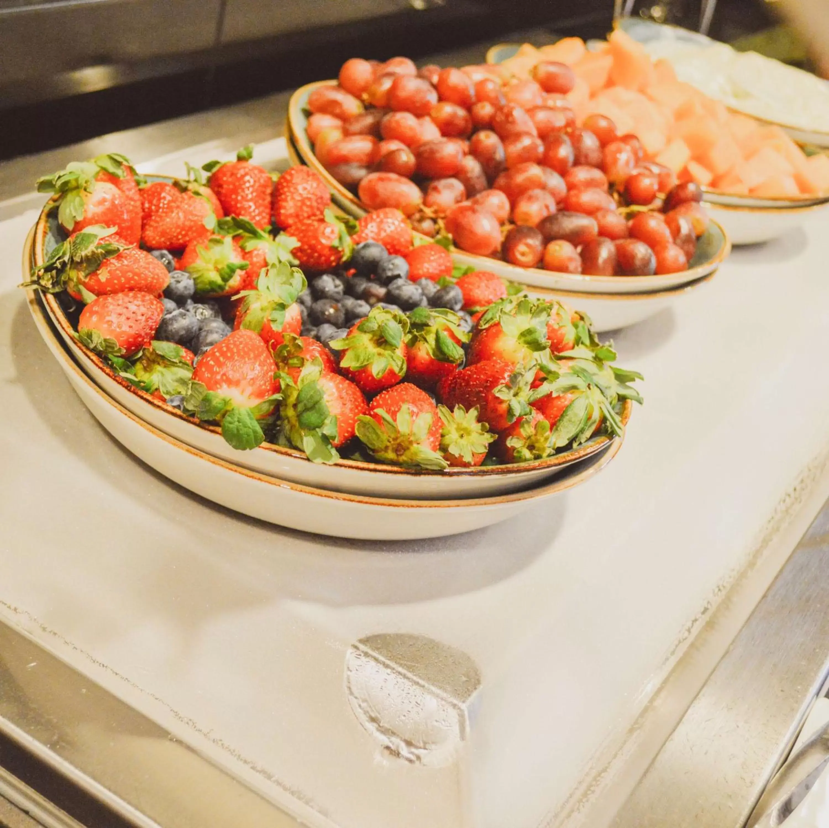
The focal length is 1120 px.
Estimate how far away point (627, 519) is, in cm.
56.6
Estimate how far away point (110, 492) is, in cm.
52.1
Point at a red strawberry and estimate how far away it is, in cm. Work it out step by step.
Pixel: (319, 410)
Edges: (308, 362), (331, 461)
Span in the image = sqrt((331 - 308)**2 + (461 - 362)**2) = 102 px
Real span ~ 4.3 cm
Depth = focal length * real span / span in the image = 1120 * 4.3 / 102 = 47.2 cm
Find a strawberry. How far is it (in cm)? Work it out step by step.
Pixel: (100, 266)
Edges: (37, 268), (167, 271)
Span in the image = sqrt((167 - 37)**2 + (271 - 268)**2) = 130 px
Real span ~ 5.9 cm
Depth = focal length * real span / span in the image = 1120 * 5.9 / 130 = 50.8 cm
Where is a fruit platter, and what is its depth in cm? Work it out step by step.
Pixel: (318, 338)
Edges: (32, 243), (621, 437)
Span in the image = sqrt((621 - 32)**2 + (437 - 243)**2) = 620 px
Real span ~ 27.9 cm
Depth = focal length * real span / span in the image = 1120 * 27.9 / 620 = 50.4 cm
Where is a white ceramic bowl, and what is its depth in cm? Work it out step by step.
Pixel: (293, 494)
Edges: (49, 349), (584, 481)
Span in the image = sqrt((584 - 49)**2 + (481 - 349)**2) = 551 px
Real span ~ 24.4 cm
Depth = focal length * real span / span in the image = 1120 * 24.4 / 551 = 49.6 cm
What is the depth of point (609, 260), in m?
0.666
